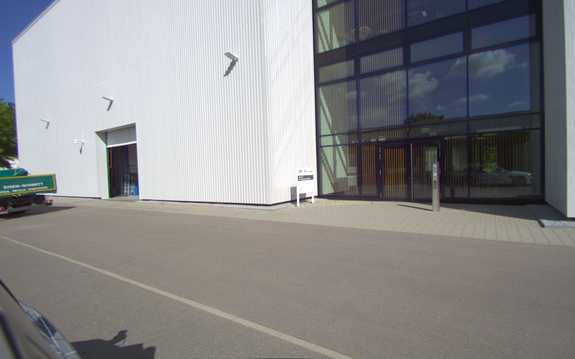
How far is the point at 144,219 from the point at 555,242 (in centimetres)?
1099

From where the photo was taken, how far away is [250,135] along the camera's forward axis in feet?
39.2

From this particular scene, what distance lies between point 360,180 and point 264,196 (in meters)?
4.54

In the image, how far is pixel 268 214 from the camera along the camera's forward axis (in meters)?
10.0

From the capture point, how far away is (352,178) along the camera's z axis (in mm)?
13421

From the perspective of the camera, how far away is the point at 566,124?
718 centimetres

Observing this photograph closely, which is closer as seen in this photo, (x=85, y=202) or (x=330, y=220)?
(x=330, y=220)

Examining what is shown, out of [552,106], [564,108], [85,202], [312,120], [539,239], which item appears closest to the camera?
[539,239]

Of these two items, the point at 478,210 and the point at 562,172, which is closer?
the point at 562,172

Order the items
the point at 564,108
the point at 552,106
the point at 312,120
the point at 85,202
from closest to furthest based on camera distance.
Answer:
the point at 564,108, the point at 552,106, the point at 312,120, the point at 85,202

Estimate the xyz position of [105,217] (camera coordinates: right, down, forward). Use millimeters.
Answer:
(-6840, 1455, 11515)

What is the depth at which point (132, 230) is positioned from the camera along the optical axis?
336 inches

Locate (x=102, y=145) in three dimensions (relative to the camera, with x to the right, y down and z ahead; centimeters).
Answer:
(-1210, -215, 2003)

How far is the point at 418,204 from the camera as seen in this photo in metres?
11.2

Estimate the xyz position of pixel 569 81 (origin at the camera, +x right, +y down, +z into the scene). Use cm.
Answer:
(635, -209, 662)

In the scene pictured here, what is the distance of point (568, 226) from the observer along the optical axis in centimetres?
627

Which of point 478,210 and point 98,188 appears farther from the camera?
point 98,188

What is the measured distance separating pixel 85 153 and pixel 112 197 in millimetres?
3461

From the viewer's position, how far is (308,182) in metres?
12.3

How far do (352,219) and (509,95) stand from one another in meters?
7.17

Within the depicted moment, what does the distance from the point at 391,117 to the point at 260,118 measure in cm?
547

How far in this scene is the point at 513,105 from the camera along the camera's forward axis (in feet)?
33.8

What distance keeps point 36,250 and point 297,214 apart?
22.6 feet
